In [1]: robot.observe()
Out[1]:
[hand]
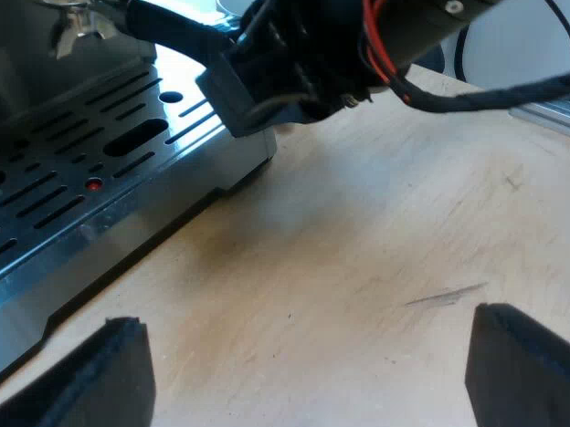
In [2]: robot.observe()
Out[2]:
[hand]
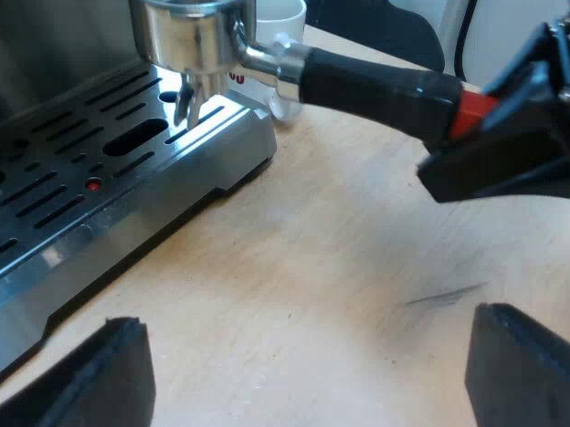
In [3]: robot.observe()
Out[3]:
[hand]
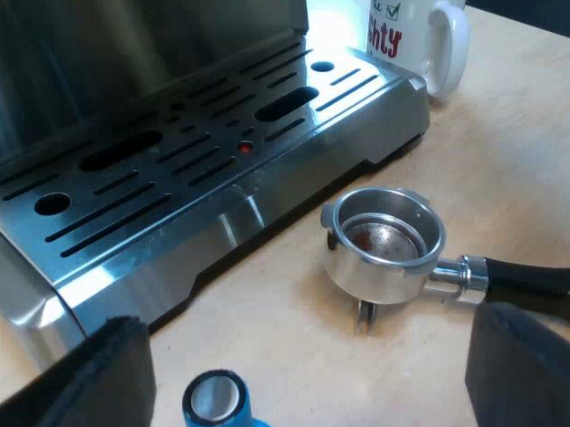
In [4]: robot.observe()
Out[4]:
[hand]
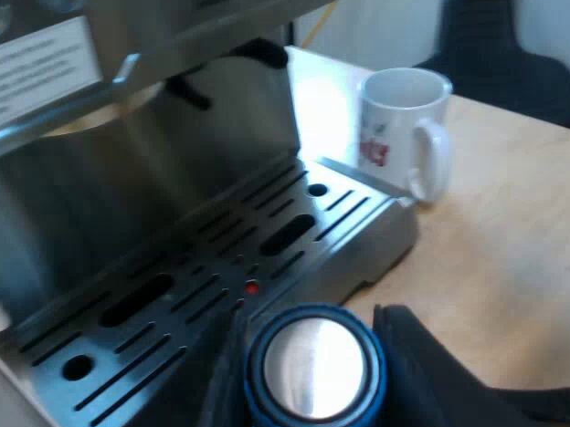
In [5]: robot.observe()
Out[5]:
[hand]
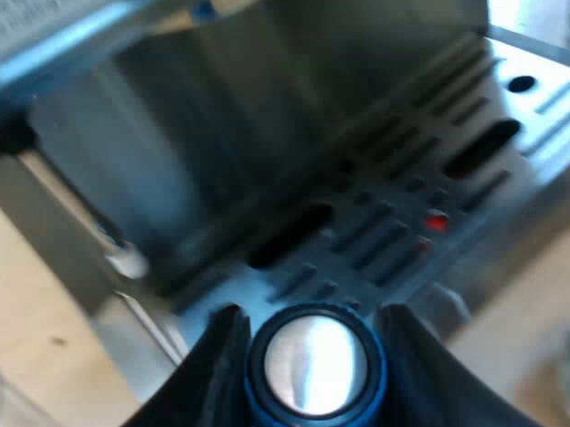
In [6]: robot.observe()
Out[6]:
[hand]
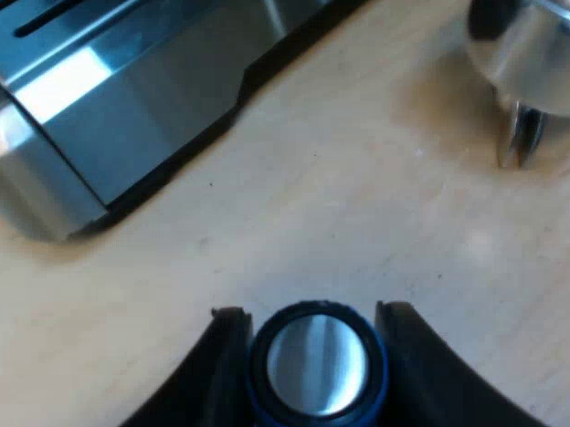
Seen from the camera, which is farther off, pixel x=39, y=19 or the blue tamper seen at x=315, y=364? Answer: pixel x=39, y=19
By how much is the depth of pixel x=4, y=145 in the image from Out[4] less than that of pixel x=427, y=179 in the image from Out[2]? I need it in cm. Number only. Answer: 5.2
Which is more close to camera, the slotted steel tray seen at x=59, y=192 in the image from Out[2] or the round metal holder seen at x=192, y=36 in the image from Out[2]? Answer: round metal holder
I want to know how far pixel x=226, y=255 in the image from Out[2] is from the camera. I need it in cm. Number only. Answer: 40.0
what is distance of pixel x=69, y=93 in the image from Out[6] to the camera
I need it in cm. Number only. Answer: 15.7
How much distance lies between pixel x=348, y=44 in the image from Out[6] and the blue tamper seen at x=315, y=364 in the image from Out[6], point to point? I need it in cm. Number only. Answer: 16.7
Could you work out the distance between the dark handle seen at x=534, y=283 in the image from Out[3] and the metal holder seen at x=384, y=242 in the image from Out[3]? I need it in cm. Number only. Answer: 8.2
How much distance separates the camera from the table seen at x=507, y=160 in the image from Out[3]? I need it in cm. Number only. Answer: 43.0
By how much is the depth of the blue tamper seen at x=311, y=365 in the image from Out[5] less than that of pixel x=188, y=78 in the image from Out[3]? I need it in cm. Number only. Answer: 31.1
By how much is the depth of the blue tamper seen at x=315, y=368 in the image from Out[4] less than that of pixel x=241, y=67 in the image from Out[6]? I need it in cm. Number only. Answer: 9.4
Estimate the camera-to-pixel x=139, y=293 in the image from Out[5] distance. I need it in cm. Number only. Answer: 29.2
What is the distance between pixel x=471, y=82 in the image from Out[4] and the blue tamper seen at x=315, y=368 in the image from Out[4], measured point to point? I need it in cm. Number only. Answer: 110.7
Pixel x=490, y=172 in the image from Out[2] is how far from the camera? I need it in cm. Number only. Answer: 22.7
